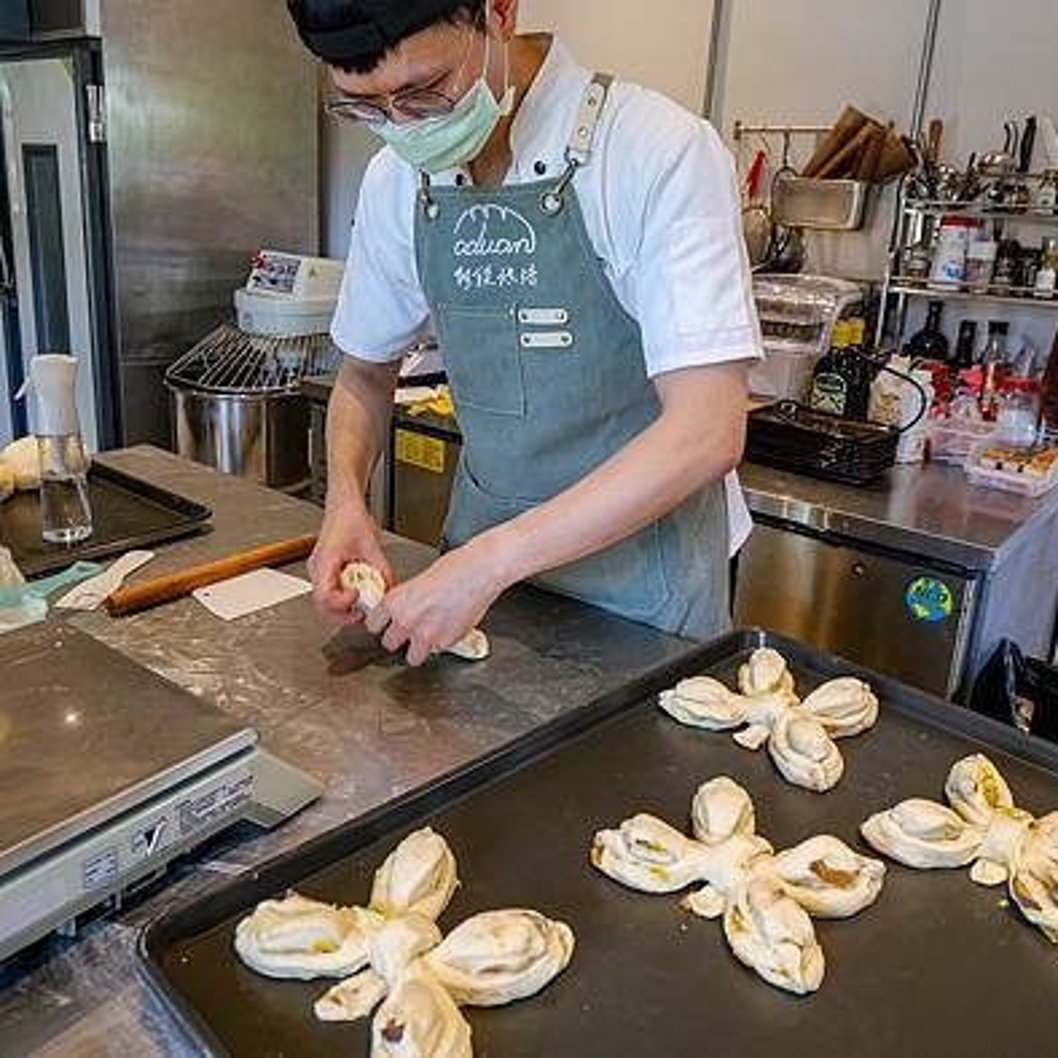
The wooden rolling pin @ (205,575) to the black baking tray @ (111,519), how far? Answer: 23.1 centimeters.
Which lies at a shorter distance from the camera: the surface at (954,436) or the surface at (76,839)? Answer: The surface at (76,839).
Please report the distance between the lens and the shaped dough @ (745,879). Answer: 80.8 centimeters.
